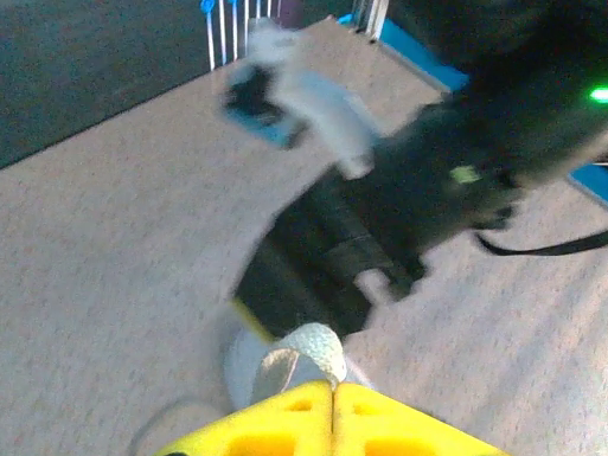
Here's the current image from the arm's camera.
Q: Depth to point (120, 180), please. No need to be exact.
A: 476 millimeters
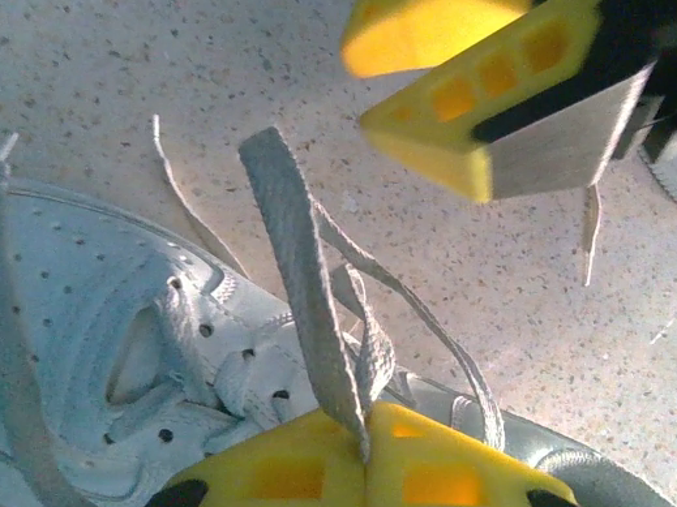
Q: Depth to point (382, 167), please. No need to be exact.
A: 240 millimeters
